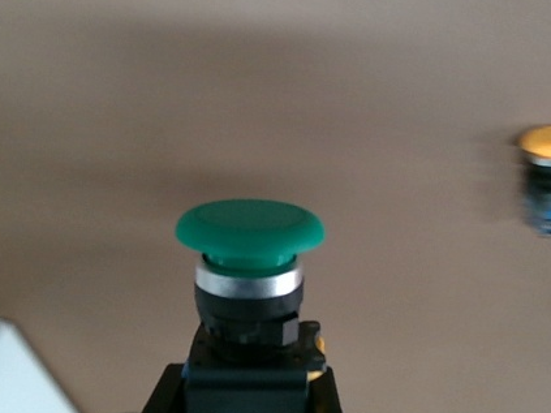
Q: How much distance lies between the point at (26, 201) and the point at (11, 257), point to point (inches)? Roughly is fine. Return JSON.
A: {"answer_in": 2}
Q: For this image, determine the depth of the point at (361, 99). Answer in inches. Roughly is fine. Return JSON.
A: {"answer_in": 15}
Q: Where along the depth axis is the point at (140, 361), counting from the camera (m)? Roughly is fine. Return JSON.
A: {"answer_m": 0.47}
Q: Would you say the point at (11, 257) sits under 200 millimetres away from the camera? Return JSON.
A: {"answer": false}
